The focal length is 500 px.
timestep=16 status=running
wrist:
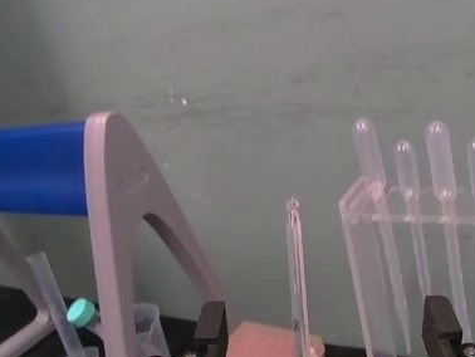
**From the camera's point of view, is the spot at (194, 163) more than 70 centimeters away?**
yes

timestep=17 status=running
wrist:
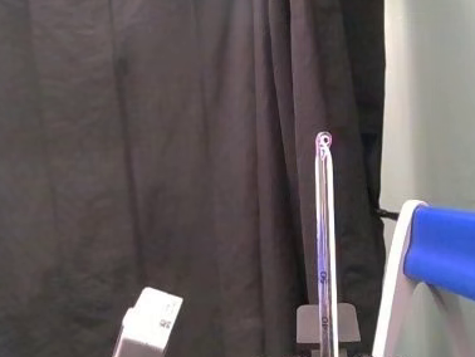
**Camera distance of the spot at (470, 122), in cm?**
approximately 97.1 centimeters

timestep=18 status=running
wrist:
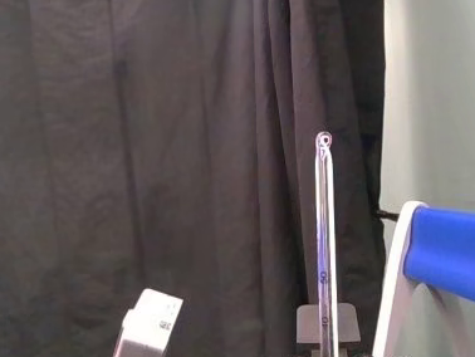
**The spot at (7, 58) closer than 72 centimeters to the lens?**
no

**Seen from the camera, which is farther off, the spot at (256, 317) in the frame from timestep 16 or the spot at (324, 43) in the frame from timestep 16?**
the spot at (256, 317) in the frame from timestep 16

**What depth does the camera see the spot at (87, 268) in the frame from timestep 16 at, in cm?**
approximately 115.3 centimeters

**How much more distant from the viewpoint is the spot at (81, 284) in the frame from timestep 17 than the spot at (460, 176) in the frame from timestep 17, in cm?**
approximately 17.4 centimeters

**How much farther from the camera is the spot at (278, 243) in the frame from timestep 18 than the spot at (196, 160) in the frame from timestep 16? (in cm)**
14.7 centimeters

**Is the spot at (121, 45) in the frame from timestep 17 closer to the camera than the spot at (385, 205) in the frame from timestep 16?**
no

